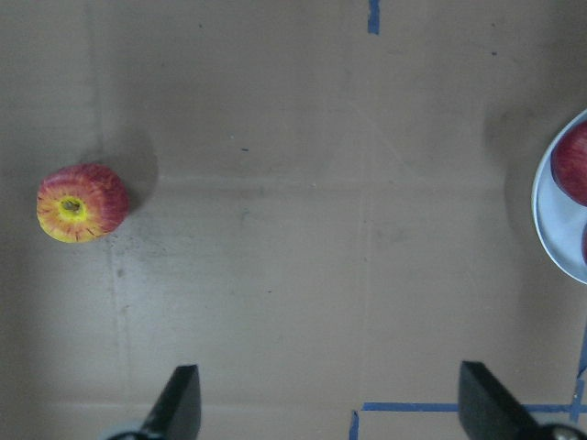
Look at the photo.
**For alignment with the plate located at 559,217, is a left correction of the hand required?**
No.

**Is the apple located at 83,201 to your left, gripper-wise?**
Yes.

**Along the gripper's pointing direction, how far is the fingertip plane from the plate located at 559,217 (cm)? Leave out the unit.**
25.2

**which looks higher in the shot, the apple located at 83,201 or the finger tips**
The apple located at 83,201.

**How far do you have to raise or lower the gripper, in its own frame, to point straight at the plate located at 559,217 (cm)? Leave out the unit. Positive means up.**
3.6

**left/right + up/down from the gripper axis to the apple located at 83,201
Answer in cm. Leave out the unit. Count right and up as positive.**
(-18.7, 5.4)

